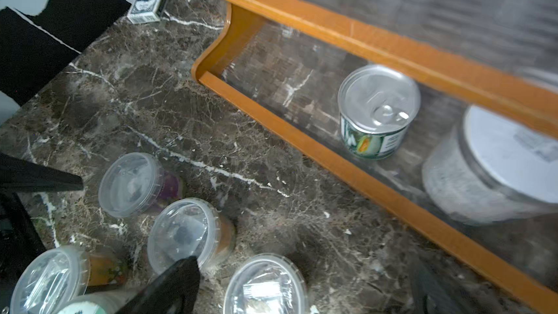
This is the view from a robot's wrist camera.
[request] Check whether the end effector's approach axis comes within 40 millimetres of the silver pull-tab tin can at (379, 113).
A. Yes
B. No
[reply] B.
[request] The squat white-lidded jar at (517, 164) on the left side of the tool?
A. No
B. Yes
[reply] A.
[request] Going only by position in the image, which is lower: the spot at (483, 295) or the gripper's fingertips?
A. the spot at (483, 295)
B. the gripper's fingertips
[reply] A.
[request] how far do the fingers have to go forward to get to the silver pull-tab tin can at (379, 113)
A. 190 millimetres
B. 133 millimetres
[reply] B.
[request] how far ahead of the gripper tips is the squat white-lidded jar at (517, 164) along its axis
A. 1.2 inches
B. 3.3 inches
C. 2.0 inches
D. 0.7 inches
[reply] C.
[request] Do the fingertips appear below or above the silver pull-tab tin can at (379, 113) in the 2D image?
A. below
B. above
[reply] A.
